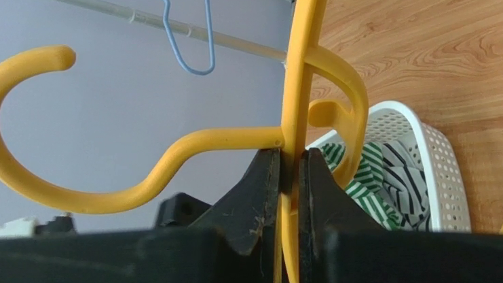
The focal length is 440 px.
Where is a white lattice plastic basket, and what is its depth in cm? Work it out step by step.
Location: (437, 166)
Opposite edges: (378, 103), (470, 223)
Apparent span = √((470 − 378)² + (223 − 103)²) = 151 px
Real span ≈ 17.6 cm
Depth = focal length × real span ÷ apparent span = 440 × 17.6 ÷ 151 = 51.3 cm
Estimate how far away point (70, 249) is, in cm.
3.4
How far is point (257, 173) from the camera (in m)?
0.113
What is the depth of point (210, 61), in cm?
96.2
